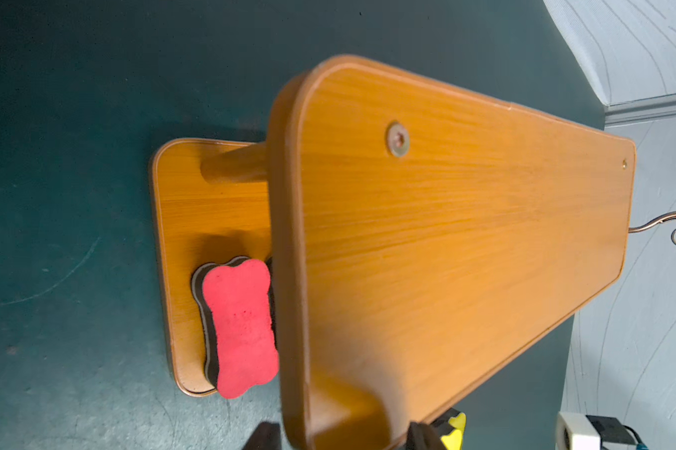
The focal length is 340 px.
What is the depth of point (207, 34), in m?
0.183
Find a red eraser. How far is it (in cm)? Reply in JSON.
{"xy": [232, 287], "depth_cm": 18.2}
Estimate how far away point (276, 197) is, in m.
0.068
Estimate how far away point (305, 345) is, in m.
0.070
